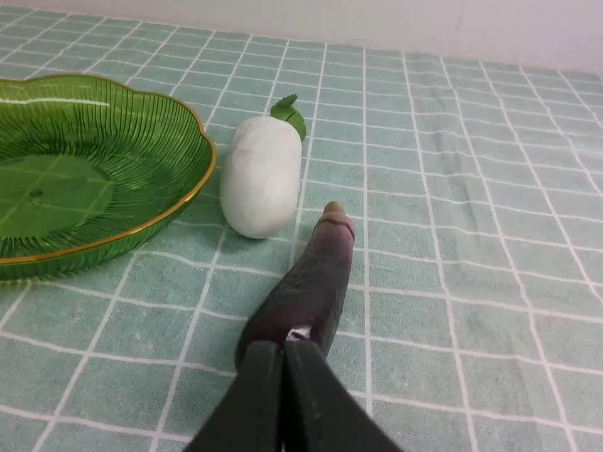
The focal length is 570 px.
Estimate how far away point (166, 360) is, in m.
0.29
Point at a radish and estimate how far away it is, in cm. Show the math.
Position in the image: (259, 189)
Opposite edges: (225, 161), (300, 169)
Size in the image = √((300 - 225)² + (169 - 161)²) = 75 px
Physical size ≈ 4.9 cm
Depth = focal length × physical size / size in the image = 570 × 4.9 / 75 = 37.2 cm
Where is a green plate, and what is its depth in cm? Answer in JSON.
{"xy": [21, 177], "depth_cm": 41.9}
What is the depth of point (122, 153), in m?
0.45
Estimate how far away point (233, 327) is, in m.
0.32
